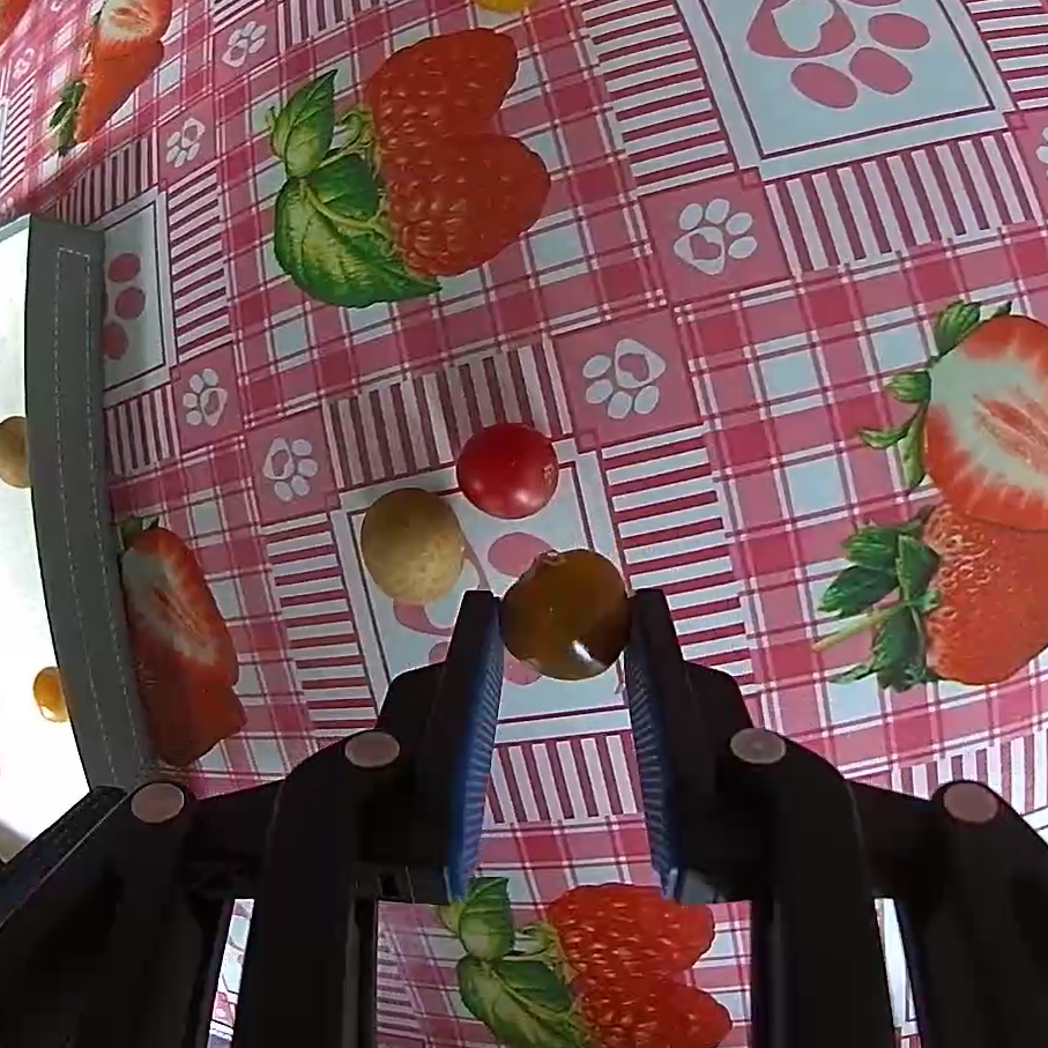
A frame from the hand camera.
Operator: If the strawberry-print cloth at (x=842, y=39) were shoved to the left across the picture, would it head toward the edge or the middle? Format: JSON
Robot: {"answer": "the middle"}
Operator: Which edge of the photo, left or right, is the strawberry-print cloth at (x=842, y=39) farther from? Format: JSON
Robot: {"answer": "left"}
